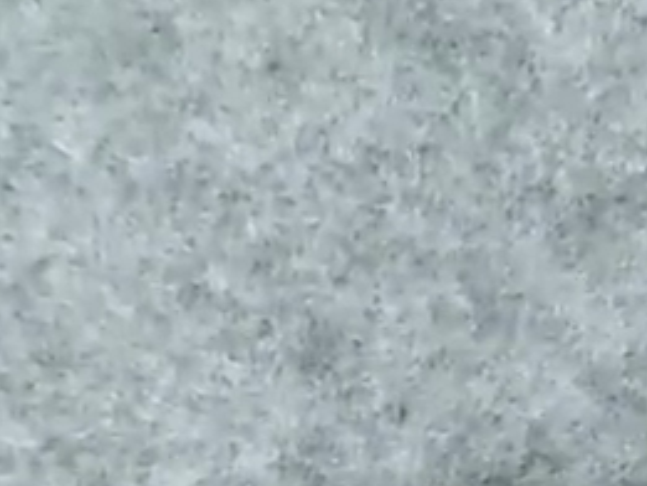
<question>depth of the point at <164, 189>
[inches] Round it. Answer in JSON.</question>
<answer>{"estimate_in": 6}</answer>
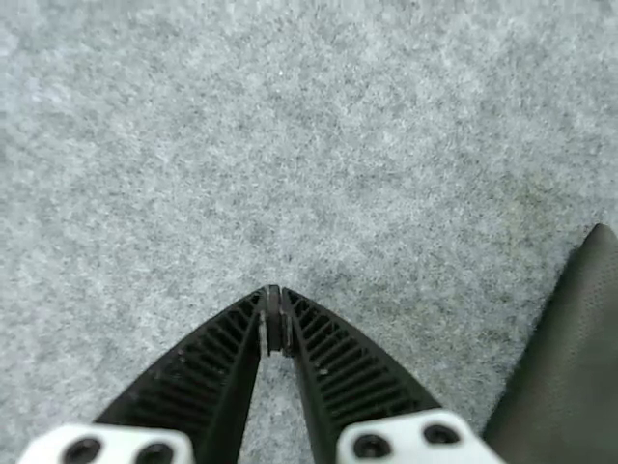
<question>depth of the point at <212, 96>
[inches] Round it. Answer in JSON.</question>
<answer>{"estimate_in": 6}</answer>
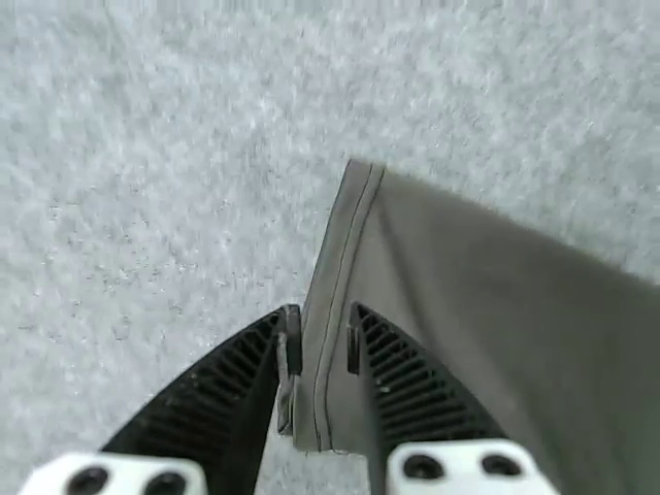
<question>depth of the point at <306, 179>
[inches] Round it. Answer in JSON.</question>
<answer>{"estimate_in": 10}</answer>
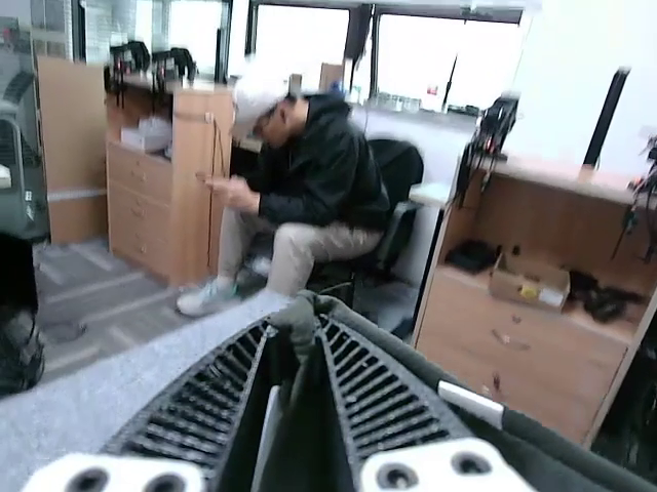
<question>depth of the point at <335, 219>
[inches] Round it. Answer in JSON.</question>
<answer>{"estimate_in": 59}</answer>
